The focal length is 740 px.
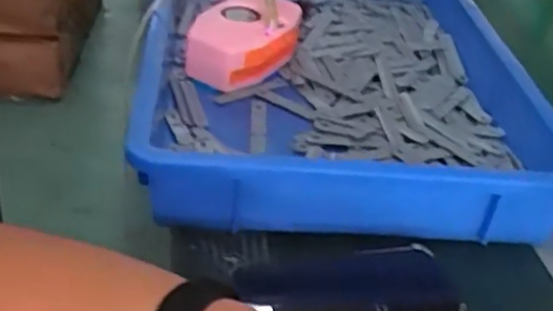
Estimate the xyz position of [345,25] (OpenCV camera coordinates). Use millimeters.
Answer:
(85, -158, 900)

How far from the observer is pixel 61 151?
216.7 centimetres

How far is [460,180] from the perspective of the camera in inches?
21.80

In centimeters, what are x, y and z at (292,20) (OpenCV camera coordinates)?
(1.7, -14.8, 80.7)

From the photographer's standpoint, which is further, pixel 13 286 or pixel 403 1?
pixel 403 1

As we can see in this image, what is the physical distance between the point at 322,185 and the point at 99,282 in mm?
233

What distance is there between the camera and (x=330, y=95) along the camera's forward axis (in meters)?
0.784

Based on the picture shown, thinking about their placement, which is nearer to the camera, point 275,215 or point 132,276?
point 132,276

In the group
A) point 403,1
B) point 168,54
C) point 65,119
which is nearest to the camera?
point 168,54

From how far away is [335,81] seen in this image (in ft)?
2.629

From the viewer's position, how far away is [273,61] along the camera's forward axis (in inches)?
31.37

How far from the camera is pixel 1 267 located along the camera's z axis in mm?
360

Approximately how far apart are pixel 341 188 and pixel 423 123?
0.211 meters

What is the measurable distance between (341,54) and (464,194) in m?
0.326

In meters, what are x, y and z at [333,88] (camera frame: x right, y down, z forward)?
(0.061, -0.072, 0.790)

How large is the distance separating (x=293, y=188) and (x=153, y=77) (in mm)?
274

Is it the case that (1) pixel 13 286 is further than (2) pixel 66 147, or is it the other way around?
(2) pixel 66 147

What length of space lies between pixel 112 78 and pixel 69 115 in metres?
0.176

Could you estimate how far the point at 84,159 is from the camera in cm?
216.9

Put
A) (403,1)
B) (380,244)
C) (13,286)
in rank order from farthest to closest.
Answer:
(403,1) > (380,244) > (13,286)

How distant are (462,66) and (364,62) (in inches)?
4.49

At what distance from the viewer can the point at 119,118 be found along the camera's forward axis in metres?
2.092

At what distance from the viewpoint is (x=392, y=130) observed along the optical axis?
2.377 feet
